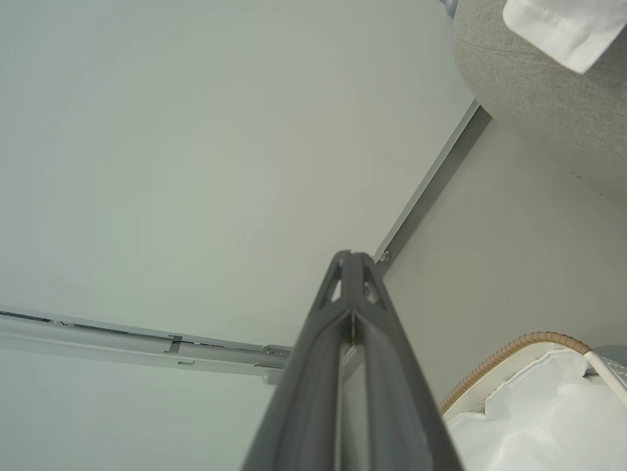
Can you measure the clothing at (566, 29) to pixel (81, 97)? A rough figure will do.
643 millimeters.

depth of the clothing at (566, 29)
A rough figure will do.
140 millimeters.

please estimate depth for pixel (166, 101)
A rough figure will do.
554 millimeters.

how far away is pixel (81, 97) from the camera in this shot
A rough figure will do.
533 millimeters.

Using depth, how far is pixel (289, 197) from pixel (532, 402)? A rough figure will do.
529 millimeters.

how far away is pixel (532, 402) from the camera in this shot
A rough figure will do.
347 millimeters.

What's the camera's distance to pixel (569, 140)? A rough figure will do.
224 millimeters.

pixel (81, 84) or pixel (289, 197) nearer to camera
Pixel (81, 84).

